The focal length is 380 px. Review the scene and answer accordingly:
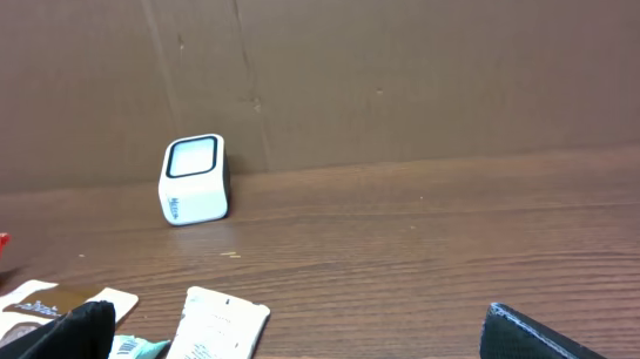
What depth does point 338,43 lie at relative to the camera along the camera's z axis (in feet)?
1.835

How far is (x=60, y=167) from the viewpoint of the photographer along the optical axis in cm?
69.5

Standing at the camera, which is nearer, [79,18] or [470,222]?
[470,222]

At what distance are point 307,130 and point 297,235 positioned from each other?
8.41 inches

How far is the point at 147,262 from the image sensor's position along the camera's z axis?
449 mm

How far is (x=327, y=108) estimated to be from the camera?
60.0cm

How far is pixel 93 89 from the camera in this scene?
623 mm

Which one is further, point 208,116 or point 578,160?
point 208,116

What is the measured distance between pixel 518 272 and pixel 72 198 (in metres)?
0.696

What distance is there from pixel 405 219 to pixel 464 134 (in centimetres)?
21.1

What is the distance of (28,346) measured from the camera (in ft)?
0.214

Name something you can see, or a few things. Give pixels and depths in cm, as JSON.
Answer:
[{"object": "cardboard wall", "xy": [393, 55], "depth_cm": 55.9}]

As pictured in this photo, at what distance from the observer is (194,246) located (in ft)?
1.531

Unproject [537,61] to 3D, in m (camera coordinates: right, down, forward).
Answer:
(0.299, -0.163, 0.546)

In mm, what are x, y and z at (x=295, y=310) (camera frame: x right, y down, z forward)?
(-23, 122, 351)

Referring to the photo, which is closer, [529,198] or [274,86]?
[529,198]

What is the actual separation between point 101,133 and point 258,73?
31.5 centimetres

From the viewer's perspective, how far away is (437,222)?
1.489ft
